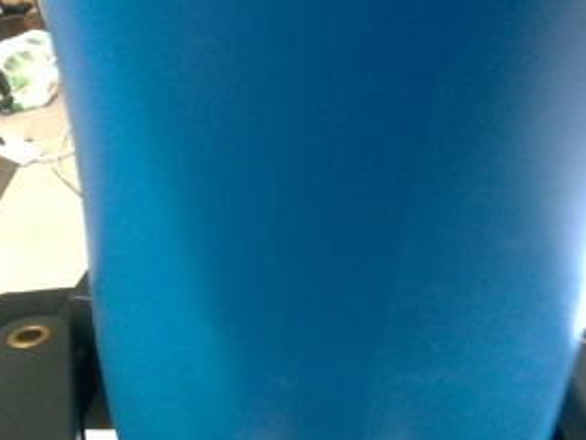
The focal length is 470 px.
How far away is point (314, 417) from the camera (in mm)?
54

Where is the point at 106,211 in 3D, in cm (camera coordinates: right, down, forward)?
(-2.1, -0.1, 5.0)

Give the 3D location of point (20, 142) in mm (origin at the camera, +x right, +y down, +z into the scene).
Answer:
(-1012, -288, 1623)

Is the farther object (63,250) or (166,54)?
(63,250)

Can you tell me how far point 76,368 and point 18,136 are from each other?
1939 millimetres

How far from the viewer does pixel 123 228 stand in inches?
1.94

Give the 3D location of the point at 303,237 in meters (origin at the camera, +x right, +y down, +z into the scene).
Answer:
(0.001, 0.002, 0.044)

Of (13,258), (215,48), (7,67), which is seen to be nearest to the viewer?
(215,48)

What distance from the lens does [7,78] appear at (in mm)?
1854

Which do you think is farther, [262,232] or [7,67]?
[7,67]

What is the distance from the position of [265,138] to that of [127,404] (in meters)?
0.048

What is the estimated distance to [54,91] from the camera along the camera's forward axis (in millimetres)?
1950

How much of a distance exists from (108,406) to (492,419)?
0.196ft

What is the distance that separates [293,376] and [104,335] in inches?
1.19

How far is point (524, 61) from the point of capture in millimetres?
40

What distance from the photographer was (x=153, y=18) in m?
0.037

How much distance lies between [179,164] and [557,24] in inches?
1.30

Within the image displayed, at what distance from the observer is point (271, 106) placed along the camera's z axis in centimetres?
3.9

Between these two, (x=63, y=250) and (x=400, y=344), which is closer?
(x=400, y=344)

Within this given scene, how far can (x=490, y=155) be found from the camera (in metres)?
0.043

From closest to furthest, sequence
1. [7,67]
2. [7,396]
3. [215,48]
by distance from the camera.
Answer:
[215,48] < [7,396] < [7,67]

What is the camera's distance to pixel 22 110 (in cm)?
185.9

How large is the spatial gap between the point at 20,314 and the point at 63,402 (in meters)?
0.355
